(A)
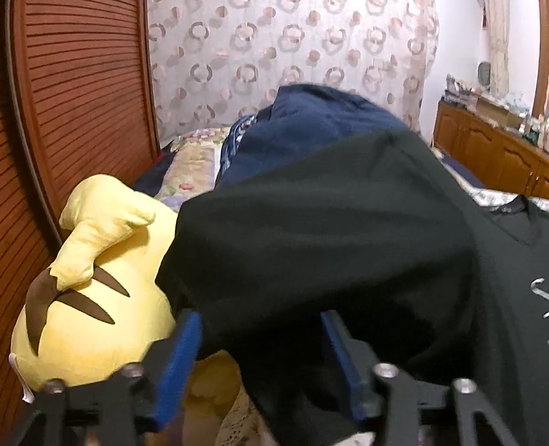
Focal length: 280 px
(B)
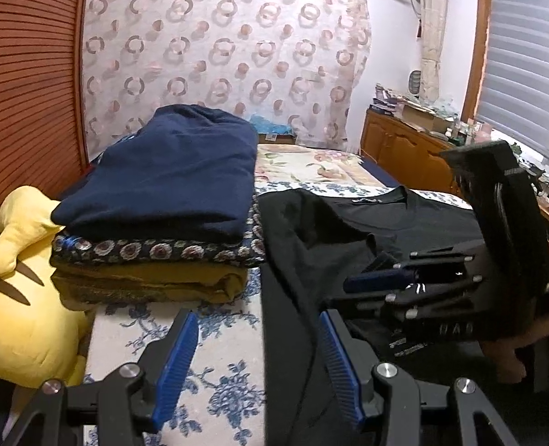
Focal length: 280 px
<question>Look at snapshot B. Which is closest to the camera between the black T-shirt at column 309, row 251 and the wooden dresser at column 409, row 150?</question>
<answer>The black T-shirt</answer>
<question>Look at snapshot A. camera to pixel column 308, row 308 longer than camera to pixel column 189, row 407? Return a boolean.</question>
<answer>False</answer>
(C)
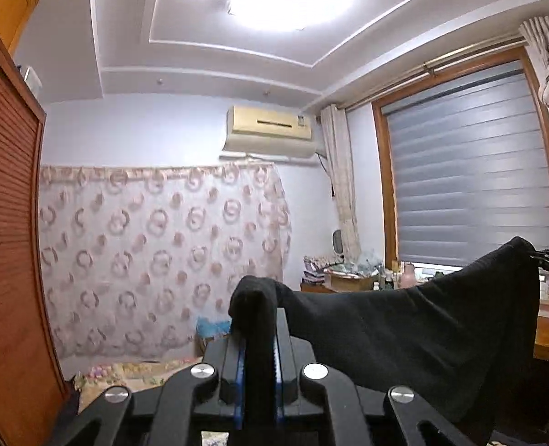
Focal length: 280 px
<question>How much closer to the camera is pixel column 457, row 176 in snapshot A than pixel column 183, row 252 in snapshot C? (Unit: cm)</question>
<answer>105 centimeters</answer>
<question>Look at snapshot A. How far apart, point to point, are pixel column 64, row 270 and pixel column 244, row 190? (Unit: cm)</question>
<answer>26 centimeters</answer>
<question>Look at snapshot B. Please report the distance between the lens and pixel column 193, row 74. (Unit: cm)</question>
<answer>176 centimeters</answer>
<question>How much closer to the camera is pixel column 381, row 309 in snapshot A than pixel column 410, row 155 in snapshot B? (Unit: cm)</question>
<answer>170 centimeters</answer>
